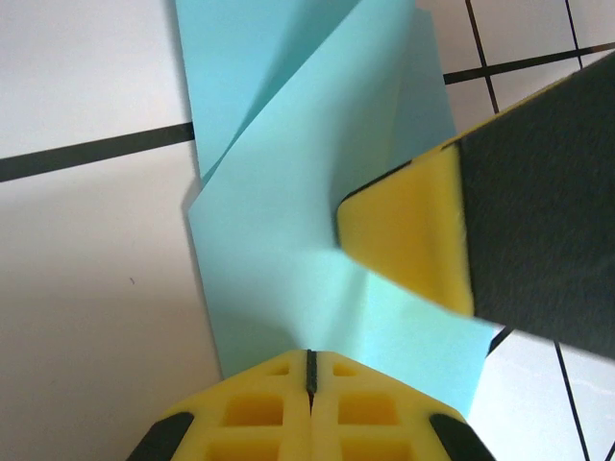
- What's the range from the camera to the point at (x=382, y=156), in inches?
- It's roughly 4.6 in from the lens.
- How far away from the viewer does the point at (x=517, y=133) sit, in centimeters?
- 6.8 cm.
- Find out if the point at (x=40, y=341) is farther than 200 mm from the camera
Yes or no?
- no
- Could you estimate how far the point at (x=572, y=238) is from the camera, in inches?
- 2.7 in.
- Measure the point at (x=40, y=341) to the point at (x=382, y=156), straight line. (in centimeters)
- They're about 9.8 cm apart.
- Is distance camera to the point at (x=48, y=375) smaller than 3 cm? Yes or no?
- no
